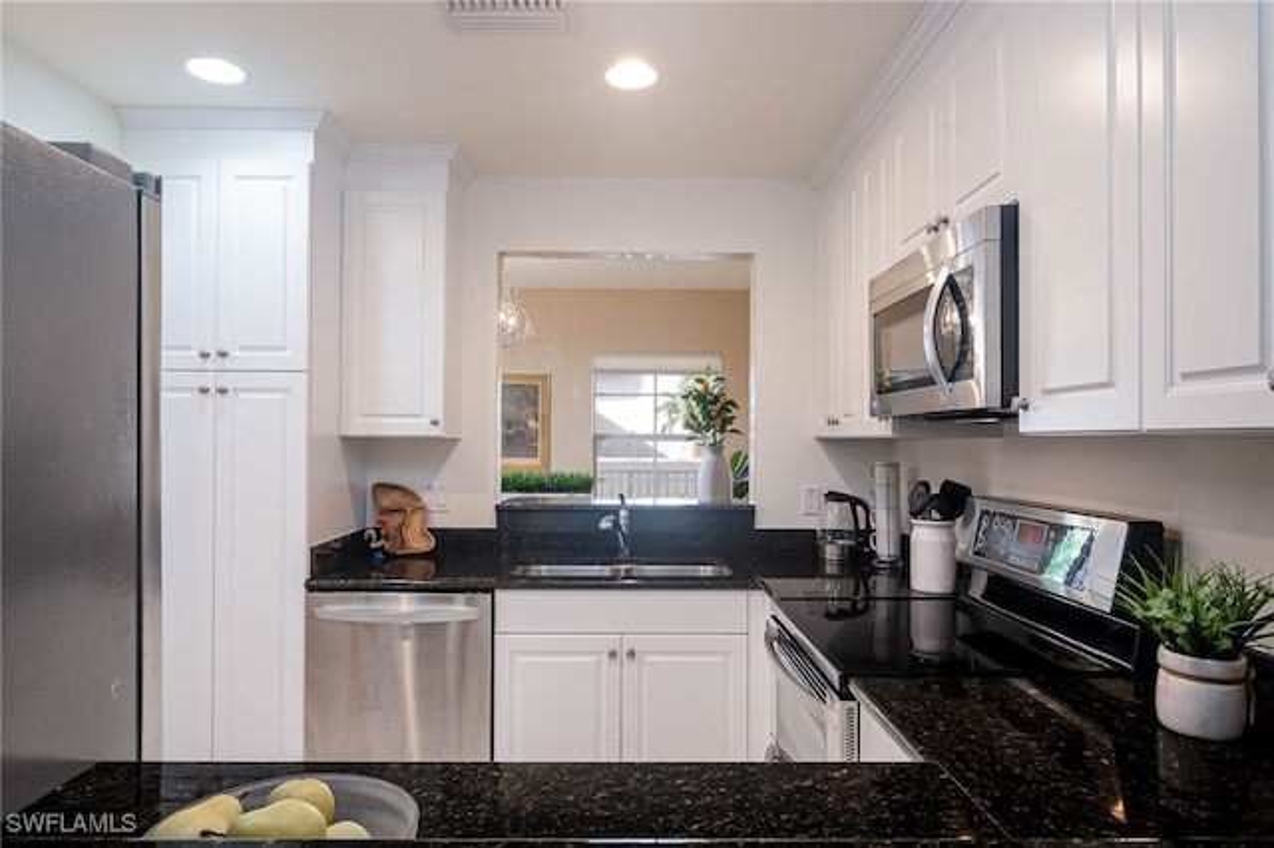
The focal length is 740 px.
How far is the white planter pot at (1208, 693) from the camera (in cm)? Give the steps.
Opposite edges: (1153, 696), (1251, 696)
Actual size ~ 14.7 cm
Size in the image = 1251 - 1153 = 98 px
Distance from the camera = focal length * actual size / size in the image = 740 * 14.7 / 98 = 111.0 cm
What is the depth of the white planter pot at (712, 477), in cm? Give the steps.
Opposite edges: (713, 443), (713, 504)
Actual size ~ 26.4 cm
Size in the image = 504 - 443 = 61 px
Distance from the camera = focal length * actual size / size in the image = 740 * 26.4 / 61 = 320.3 cm
